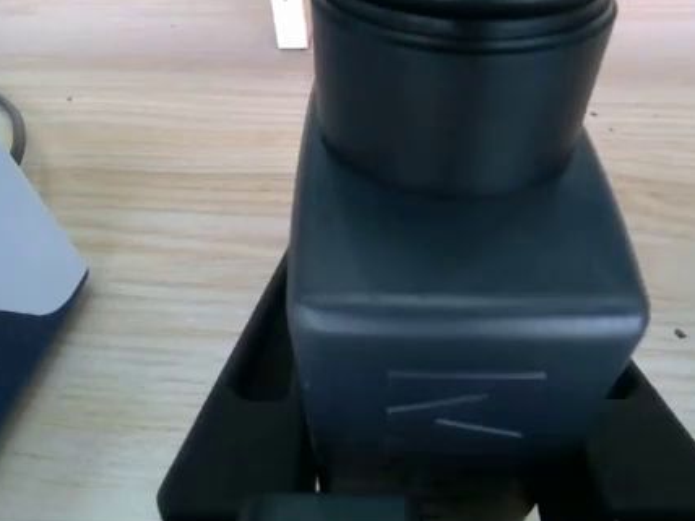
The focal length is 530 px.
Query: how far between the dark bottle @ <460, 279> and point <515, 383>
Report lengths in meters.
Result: They're about 0.015 m apart.
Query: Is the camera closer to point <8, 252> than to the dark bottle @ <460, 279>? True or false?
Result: False.
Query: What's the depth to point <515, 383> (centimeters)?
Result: The depth is 6.1 cm.
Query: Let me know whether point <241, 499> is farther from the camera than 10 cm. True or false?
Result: False.
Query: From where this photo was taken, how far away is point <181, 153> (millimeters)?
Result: 232 mm, roughly.
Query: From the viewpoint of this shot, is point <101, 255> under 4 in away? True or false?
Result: False.
